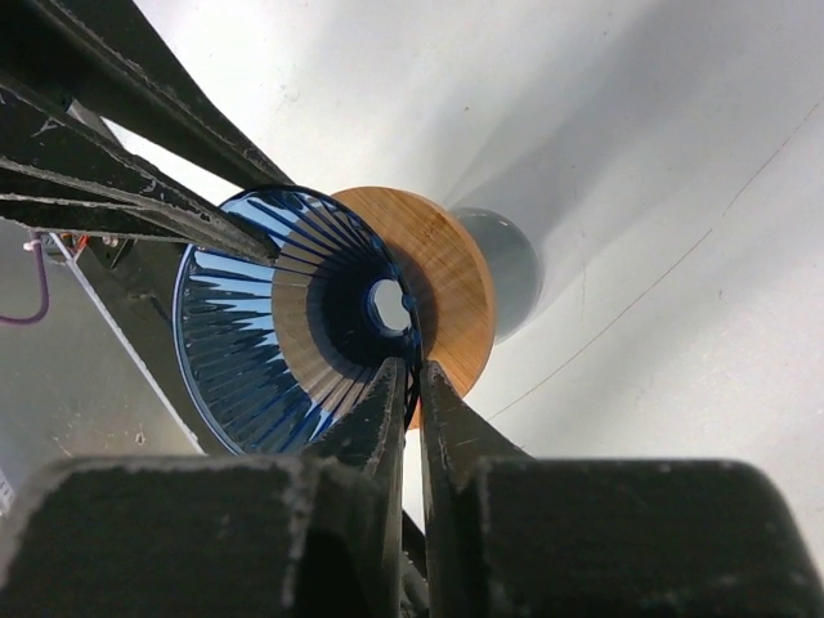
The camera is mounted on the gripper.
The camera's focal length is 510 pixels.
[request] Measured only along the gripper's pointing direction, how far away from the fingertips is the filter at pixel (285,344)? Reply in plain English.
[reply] In the gripper's forward direction, the gap from the tips to the filter at pixel (285,344) measures 40 millimetres.
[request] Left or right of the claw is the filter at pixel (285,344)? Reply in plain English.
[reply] With respect to the fingers, the filter at pixel (285,344) is located on the left.
